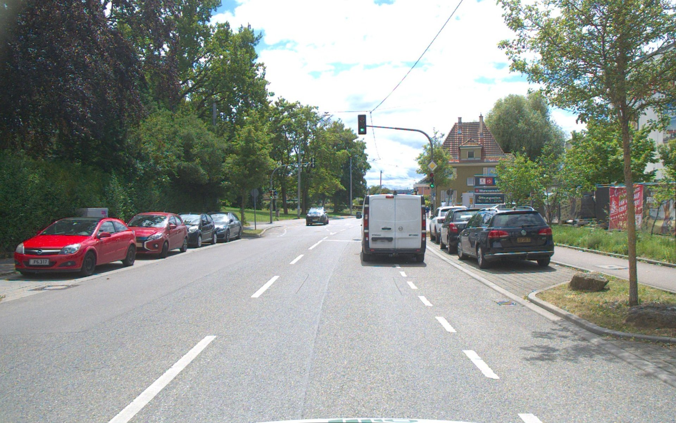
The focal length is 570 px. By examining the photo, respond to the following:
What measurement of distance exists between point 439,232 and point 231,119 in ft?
78.7

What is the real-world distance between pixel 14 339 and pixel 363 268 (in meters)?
9.25

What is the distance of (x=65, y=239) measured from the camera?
14220mm

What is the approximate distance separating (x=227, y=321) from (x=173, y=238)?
13.7 metres

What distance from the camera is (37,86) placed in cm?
1763

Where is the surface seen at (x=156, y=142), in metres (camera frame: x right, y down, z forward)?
(-9.54, -3.17, 29.02)

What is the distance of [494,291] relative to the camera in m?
10.9

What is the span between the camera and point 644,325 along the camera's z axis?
6.99 m

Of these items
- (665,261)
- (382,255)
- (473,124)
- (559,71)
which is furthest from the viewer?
(473,124)

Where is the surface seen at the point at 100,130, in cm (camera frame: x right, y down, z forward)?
(-1187, -361, 2776)

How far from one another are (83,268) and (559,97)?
1151 centimetres

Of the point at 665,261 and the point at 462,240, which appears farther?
the point at 462,240

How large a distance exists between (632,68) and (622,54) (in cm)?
28

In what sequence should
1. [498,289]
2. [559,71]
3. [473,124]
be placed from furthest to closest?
1. [473,124]
2. [498,289]
3. [559,71]

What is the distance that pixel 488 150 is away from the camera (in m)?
74.4

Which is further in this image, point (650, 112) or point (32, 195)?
point (32, 195)

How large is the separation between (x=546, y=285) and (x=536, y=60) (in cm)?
460

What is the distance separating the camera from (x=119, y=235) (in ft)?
52.6

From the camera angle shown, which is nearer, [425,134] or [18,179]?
[18,179]

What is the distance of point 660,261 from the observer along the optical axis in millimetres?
13400

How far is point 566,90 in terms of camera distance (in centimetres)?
841

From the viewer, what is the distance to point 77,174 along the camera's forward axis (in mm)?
23264

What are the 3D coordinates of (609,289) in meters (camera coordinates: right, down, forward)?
(4.65, 1.36, 9.96)
